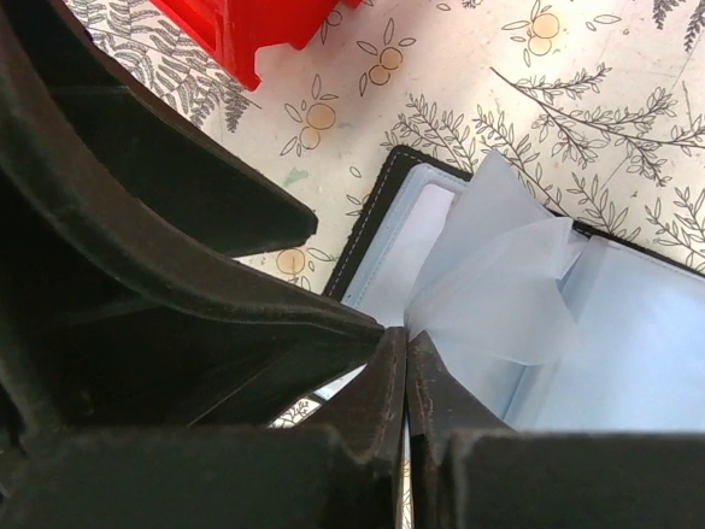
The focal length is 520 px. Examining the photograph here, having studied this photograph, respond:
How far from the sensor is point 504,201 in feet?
0.531

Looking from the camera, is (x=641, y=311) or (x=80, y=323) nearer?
(x=80, y=323)

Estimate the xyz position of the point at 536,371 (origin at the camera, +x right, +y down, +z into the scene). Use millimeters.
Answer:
(62, 36, 167)

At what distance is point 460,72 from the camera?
0.662 ft

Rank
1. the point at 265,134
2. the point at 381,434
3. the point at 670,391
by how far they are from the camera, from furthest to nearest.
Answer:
the point at 265,134, the point at 670,391, the point at 381,434

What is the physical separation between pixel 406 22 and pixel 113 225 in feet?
0.584

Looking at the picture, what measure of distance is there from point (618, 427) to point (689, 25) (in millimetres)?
144

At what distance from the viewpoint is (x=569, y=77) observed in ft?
0.617

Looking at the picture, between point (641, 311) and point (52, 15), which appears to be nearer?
point (52, 15)

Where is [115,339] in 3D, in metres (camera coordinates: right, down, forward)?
(-0.041, 0.013, 0.095)

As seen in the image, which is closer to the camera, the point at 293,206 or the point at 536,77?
the point at 293,206

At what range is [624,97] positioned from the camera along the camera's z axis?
0.594 feet

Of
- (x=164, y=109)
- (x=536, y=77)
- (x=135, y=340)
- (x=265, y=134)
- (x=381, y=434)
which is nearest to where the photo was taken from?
(x=381, y=434)

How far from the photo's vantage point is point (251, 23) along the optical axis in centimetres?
18.5

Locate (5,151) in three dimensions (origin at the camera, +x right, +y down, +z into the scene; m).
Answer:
(-0.032, -0.010, 0.051)

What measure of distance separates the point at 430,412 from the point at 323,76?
0.568 ft

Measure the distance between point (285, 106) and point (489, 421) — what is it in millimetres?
181

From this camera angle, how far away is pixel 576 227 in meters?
0.182

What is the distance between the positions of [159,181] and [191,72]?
0.400 ft

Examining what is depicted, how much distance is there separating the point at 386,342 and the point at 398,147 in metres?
0.102

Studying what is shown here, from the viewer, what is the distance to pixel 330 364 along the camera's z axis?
140mm

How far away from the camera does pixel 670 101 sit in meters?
0.176

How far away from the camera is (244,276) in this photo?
10.2 cm
